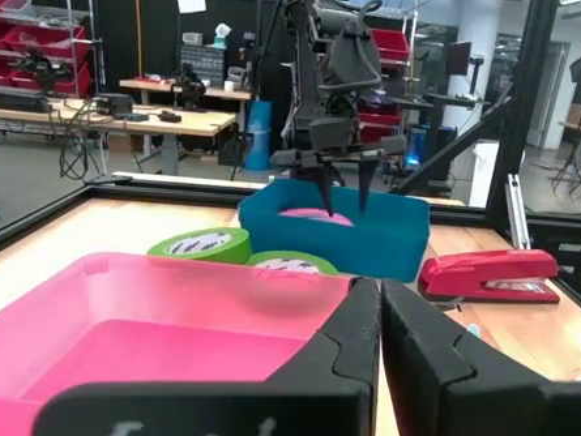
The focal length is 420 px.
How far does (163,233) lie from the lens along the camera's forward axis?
646 mm

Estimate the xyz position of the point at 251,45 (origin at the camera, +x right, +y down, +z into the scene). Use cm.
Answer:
(-35.6, -163.7, 410.4)

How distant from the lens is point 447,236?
698 millimetres

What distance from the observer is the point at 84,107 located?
217.4 cm

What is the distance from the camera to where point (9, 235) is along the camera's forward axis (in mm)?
578

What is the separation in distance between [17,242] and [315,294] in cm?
41.2

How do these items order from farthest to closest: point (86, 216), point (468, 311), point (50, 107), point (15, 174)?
point (15, 174)
point (50, 107)
point (86, 216)
point (468, 311)

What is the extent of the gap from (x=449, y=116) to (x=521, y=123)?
10.358 ft

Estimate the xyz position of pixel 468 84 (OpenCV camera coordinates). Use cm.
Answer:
(167.9, -126.7, 383.6)

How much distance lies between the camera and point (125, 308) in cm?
42.3

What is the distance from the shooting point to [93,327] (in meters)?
0.410

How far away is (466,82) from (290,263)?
3948 millimetres

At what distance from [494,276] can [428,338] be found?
467mm

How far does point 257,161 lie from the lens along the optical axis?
3624 millimetres

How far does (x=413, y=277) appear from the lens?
1.695ft

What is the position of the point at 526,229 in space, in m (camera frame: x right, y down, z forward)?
(0.399, 0.018, 0.669)

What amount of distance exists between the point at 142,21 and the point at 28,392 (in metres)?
4.076

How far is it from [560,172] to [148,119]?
141.30 inches

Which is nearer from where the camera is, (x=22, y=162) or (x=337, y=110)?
(x=337, y=110)

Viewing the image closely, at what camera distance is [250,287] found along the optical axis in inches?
15.76

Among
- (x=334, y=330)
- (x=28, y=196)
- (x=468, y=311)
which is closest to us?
(x=334, y=330)

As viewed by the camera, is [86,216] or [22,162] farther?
[22,162]

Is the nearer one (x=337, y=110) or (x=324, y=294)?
(x=324, y=294)
